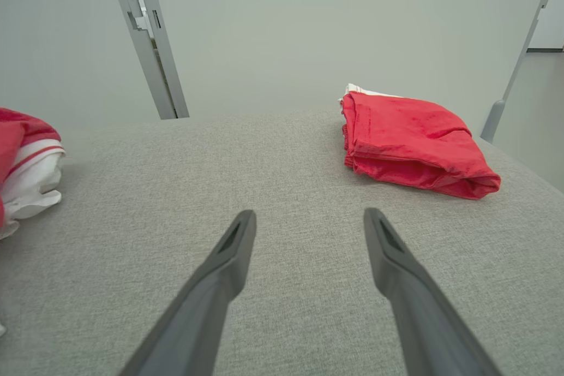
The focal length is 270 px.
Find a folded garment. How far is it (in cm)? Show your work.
Pixel: (414, 142)
Opposite edges: (342, 127), (485, 159)
Apparent size = sqrt((485 - 342)**2 + (159 - 127)**2) = 147 px
Real size ~ 13.9 cm
Distance = focal length * real size / apparent size = 270 * 13.9 / 147 = 25.5 cm
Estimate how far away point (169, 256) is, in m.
0.21
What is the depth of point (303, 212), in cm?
24.2
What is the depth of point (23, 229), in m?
0.23
